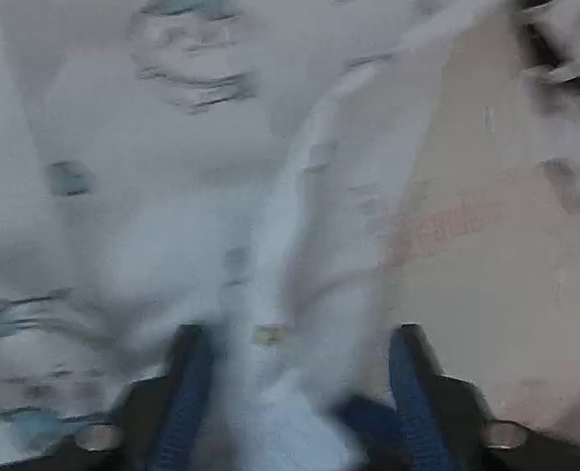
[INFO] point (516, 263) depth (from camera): 26.5 centimetres
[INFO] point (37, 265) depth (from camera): 11.4 centimetres
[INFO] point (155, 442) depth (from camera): 8.6 centimetres
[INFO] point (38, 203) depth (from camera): 11.6 centimetres
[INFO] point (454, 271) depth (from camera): 22.5 centimetres
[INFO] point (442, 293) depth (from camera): 21.8 centimetres
